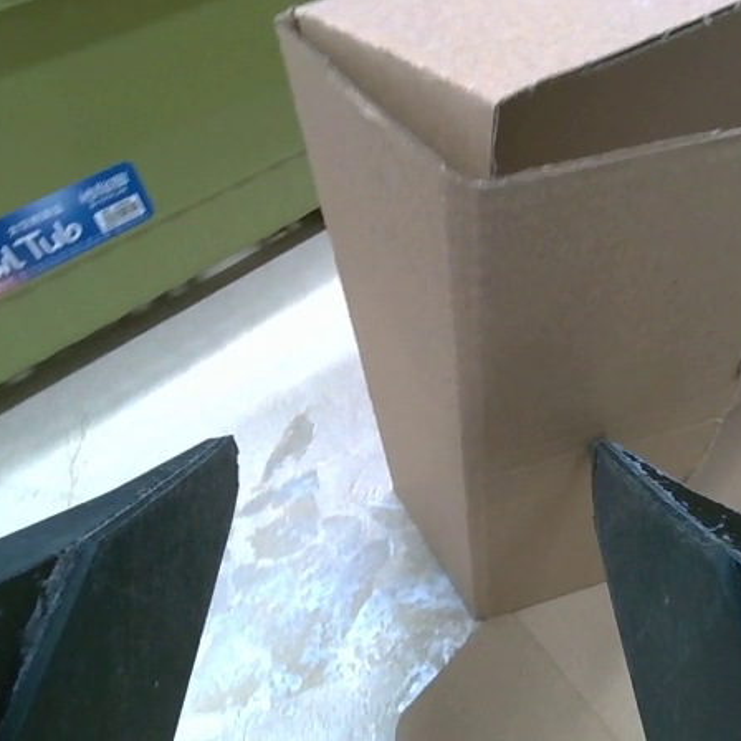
Query: Is the gripper more to the left than the box at 65,63 is?
Result: no
Query: Along the gripper's pointing direction, would the box at 65,63 lie beyond a 5.7 cm advance?
Result: yes
